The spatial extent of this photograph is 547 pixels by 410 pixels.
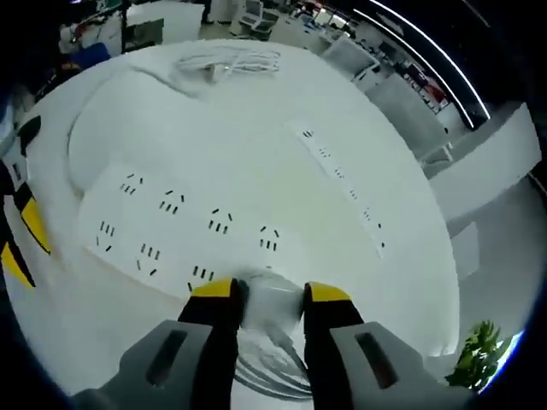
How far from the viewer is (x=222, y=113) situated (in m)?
0.232

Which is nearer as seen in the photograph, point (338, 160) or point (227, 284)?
point (227, 284)

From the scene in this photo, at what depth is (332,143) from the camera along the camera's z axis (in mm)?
316

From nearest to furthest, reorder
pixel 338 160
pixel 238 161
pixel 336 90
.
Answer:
1. pixel 238 161
2. pixel 338 160
3. pixel 336 90

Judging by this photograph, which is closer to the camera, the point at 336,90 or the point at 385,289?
the point at 385,289

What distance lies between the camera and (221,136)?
0.702 ft

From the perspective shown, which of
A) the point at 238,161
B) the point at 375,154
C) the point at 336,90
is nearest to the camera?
the point at 238,161

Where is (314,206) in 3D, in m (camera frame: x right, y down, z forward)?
(0.053, 0.003, 0.232)

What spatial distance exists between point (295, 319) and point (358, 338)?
0.182 ft

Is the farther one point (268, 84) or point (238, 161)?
point (268, 84)

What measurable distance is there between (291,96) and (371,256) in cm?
34.5

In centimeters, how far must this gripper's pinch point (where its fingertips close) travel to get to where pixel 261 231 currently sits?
7.0

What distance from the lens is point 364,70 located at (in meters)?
1.106

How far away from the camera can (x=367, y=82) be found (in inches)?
52.25

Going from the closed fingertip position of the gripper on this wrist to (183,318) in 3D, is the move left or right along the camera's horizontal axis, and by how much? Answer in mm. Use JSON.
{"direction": "left", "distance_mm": 53}

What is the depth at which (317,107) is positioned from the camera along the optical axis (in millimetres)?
360

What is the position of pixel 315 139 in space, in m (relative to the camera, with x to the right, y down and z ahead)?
(0.075, -0.113, 0.296)

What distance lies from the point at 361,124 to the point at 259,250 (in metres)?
0.472

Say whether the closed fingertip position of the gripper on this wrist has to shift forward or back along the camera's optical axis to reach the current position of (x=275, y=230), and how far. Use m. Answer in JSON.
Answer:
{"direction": "forward", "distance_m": 0.067}

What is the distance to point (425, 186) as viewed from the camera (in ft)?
1.870

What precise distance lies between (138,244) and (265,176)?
16.0cm

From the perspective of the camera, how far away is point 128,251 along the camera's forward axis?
0.120 metres

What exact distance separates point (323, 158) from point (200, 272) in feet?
0.797

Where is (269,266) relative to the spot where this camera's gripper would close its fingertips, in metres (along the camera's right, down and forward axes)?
(-0.015, 0.008, 0.048)

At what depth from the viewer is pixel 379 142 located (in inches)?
17.93

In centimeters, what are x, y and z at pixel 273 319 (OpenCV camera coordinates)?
(0.1, 7.3, 9.8)

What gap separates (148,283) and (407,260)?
1.444ft
